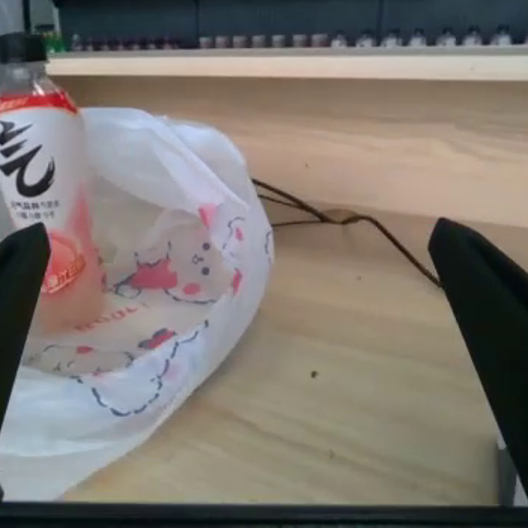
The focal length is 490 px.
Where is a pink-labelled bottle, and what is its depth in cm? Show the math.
Pixel: (36, 143)
Edges: (18, 33), (67, 328)
Size in the image = √((67 - 18)² + (328 - 33)²) = 299 px
Actual size ≈ 20.6 cm
Distance from the camera = focal length · actual size / size in the image = 490 · 20.6 / 299 = 33.8 cm
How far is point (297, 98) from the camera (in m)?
0.545
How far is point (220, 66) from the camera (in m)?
0.470
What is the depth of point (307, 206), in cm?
55.9
